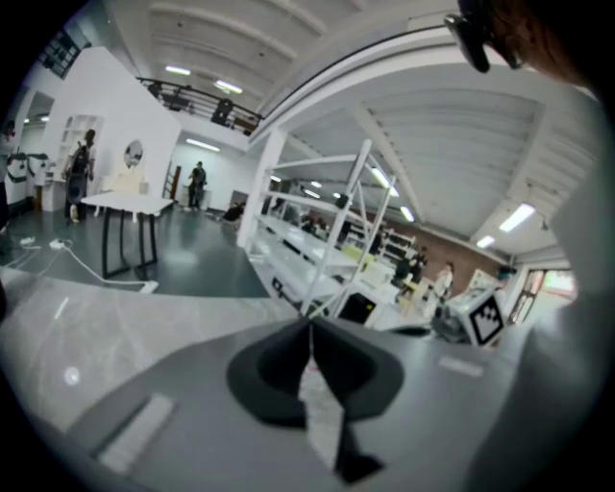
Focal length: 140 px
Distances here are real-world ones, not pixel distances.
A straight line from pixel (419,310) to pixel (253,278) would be 14ft long.
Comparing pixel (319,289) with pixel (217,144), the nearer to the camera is pixel (319,289).
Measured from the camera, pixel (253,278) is 6ft away.
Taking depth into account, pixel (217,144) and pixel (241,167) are 4ft apart.
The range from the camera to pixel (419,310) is 11ft.
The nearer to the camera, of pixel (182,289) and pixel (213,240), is pixel (182,289).
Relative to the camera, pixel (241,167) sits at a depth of 15ft.
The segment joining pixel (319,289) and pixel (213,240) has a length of 7ft.
